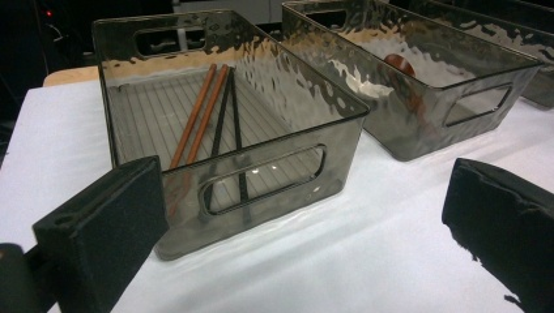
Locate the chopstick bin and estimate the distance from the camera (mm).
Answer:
(294, 118), 281 mm

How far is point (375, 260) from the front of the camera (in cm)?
19.1

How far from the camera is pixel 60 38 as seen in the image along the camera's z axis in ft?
4.635

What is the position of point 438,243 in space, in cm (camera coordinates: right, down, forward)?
(11.6, 6.2, 20.2)

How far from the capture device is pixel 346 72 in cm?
29.7

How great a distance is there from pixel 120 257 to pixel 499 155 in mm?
336

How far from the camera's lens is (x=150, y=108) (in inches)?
12.28

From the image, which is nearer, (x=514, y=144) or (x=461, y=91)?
(x=461, y=91)

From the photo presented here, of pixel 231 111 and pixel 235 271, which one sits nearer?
pixel 235 271

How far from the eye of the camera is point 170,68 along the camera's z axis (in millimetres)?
363

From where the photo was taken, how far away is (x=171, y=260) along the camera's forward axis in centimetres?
18.5

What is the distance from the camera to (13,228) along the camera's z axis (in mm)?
198

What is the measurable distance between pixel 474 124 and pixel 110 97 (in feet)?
1.079

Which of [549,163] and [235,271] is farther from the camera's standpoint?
[549,163]

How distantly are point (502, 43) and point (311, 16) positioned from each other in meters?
0.258

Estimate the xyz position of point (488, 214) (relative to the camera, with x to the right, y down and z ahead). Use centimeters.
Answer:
(5.2, 1.4, 7.0)

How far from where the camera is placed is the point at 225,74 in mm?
370

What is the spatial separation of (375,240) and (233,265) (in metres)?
0.101
